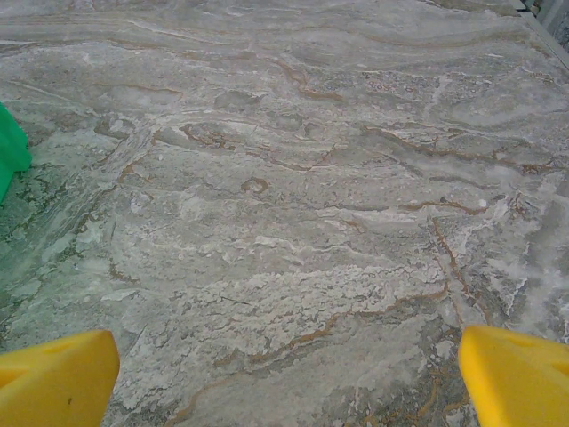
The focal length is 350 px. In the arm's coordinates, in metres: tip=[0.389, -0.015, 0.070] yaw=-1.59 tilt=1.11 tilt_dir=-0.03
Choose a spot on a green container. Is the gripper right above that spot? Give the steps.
Green container: at (14, 156)
Spot straight below the gripper: (289, 388)
Offset right in the image ~ -0.150 m
Offset up in the image ~ 0.116 m
Image right, in the arm's axes = (cos(yaw), sin(yaw)) = (cos(-1.59), sin(-1.59)) = (-0.019, -1.000)
Image up, in the arm's axes = (-sin(yaw), cos(yaw)) = (1.000, -0.019)
Move = offset right * image right + offset up * image up = -0.150 * (-0.019, -1.000) + 0.116 * (1.000, -0.019) = (0.119, 0.148) m
Goal = tip + move = (0.389, -0.015) + (0.119, 0.148) = (0.508, 0.133) m
Length of the move = sqrt(0.119**2 + 0.148**2) = 0.190 m
Lined up (within 0.02 m)? 0.190 >= 0.02, so no
